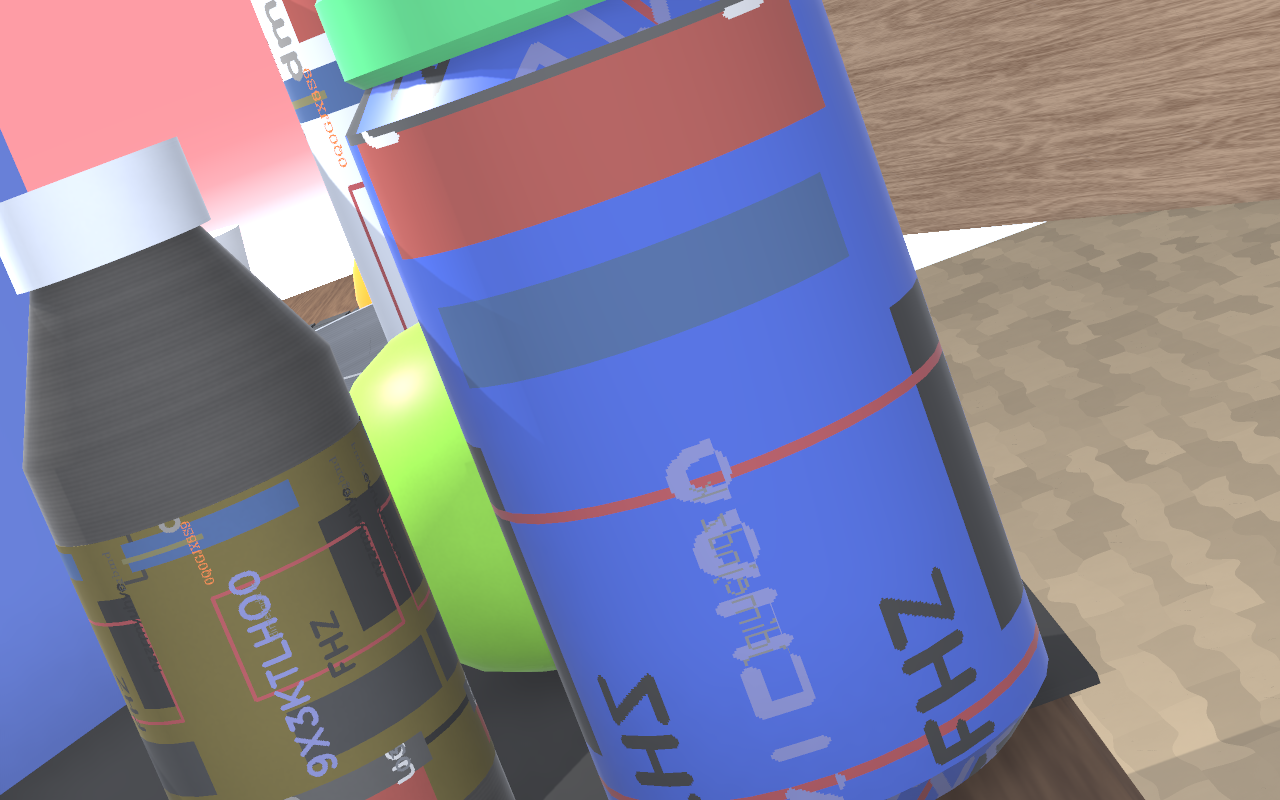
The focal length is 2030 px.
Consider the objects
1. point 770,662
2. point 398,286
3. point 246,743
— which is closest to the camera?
point 770,662

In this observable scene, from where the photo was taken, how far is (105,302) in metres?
0.284

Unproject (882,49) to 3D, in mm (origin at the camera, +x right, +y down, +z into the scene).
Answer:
(633, -915, 5296)

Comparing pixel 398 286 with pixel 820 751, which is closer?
pixel 820 751

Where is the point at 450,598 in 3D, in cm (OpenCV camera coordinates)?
(-3.4, 3.6, 36.4)

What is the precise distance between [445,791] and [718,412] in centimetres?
7.9

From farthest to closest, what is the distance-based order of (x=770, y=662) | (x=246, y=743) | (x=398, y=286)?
(x=398, y=286) → (x=246, y=743) → (x=770, y=662)

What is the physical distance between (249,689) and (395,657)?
0.022 meters

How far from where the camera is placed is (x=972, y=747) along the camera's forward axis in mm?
275

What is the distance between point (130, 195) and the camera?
28.5 cm

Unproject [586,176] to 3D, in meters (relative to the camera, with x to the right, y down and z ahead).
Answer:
(-0.007, -0.028, 0.254)

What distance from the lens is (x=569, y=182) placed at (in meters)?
0.254

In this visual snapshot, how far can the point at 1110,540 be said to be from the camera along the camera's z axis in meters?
2.709

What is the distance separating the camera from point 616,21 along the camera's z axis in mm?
253

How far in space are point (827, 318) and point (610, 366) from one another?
0.029m

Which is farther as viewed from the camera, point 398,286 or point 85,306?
point 398,286

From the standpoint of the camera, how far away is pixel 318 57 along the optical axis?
429 mm

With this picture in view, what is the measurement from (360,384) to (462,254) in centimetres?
12.1

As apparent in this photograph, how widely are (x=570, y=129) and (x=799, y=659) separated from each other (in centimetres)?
7.5

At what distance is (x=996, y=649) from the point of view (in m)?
0.280

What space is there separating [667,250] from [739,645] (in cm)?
5.3

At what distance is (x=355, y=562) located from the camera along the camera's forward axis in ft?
0.961
